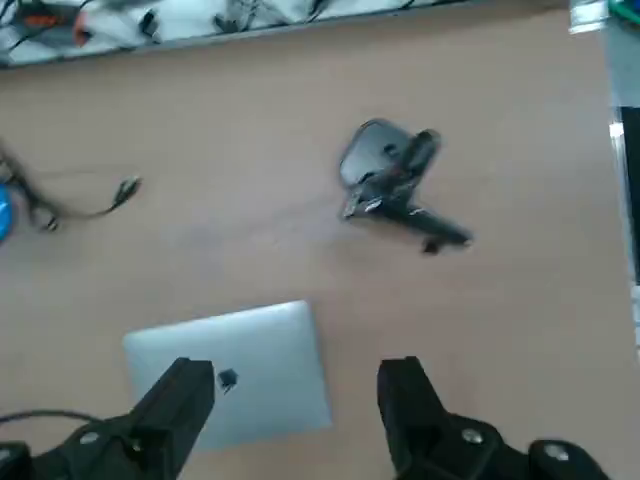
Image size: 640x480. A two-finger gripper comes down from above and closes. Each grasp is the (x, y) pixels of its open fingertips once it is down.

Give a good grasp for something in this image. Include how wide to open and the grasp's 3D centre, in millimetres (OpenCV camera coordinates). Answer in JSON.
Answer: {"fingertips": [[367, 224], [422, 199]], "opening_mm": 87, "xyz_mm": [102, -46, 555]}

